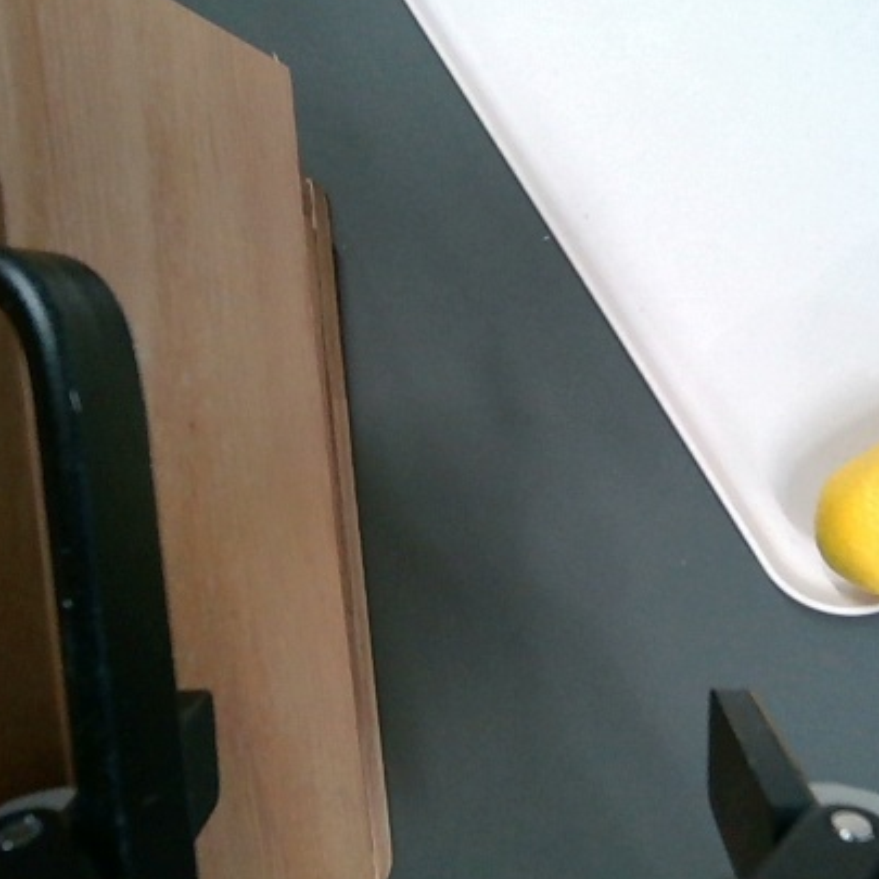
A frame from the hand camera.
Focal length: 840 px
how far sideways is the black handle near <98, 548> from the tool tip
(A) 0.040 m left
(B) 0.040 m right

A

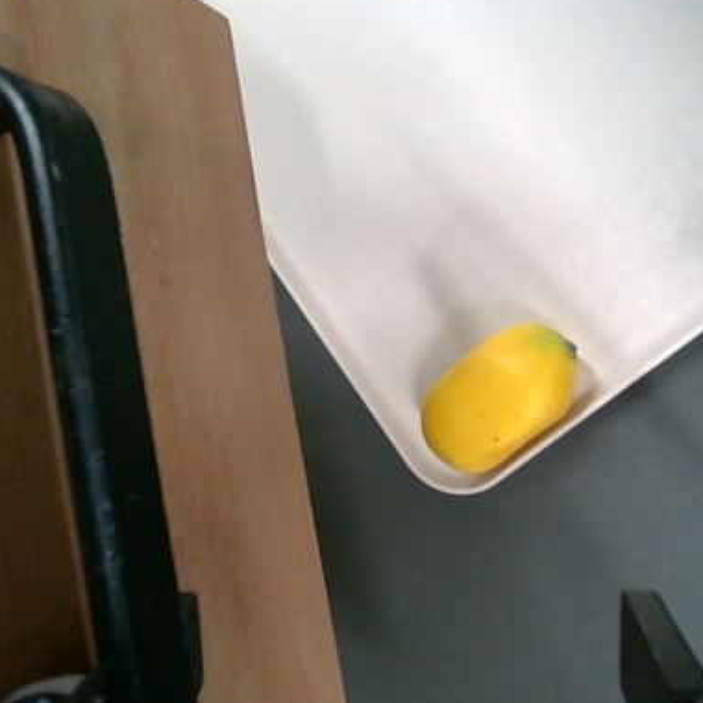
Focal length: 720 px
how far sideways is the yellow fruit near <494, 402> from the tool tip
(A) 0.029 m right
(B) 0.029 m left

A

